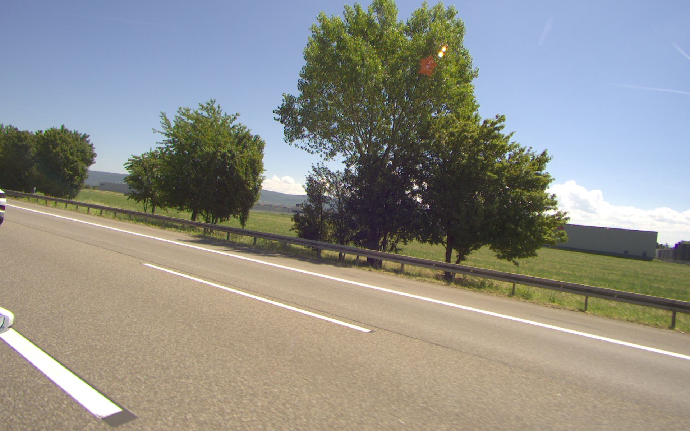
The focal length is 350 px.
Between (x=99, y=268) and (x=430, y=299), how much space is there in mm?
7626

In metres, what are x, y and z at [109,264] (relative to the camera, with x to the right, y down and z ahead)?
(-5.33, 0.85, 7.97)

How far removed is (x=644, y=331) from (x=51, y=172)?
2189 inches

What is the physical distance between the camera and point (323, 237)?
2231 centimetres

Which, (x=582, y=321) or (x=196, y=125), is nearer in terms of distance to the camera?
(x=582, y=321)

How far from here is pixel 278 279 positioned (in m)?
8.75

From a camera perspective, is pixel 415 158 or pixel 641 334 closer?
pixel 641 334

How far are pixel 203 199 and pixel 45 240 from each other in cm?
1646

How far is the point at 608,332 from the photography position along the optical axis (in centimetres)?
769

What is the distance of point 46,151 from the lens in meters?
41.1

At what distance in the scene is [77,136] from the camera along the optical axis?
41.9 metres

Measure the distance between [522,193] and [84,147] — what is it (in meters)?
49.9

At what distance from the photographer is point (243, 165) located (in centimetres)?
2633

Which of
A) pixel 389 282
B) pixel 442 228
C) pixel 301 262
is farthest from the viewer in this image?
pixel 442 228

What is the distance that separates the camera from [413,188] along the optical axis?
61.5 feet

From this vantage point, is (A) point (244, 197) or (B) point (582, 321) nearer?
(B) point (582, 321)

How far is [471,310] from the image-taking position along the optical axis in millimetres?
8562

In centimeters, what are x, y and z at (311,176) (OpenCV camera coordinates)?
(-218, -287, 2188)

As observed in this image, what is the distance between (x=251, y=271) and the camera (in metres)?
9.72

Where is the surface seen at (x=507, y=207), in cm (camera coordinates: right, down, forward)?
(755, -82, 1663)

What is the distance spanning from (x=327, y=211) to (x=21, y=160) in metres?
49.5

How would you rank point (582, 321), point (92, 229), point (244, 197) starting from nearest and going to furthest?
point (582, 321) < point (92, 229) < point (244, 197)

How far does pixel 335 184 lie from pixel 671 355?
51.6ft
